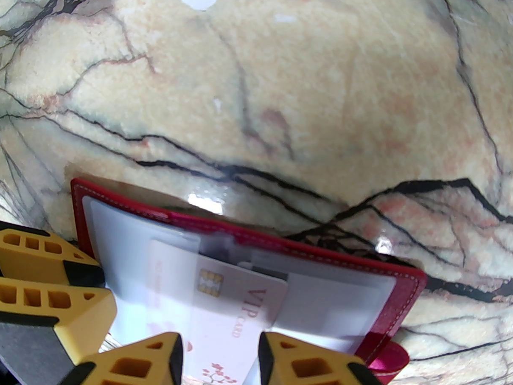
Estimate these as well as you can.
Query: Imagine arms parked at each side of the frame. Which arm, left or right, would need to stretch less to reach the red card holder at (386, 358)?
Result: right
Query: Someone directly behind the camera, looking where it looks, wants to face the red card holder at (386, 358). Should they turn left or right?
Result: right
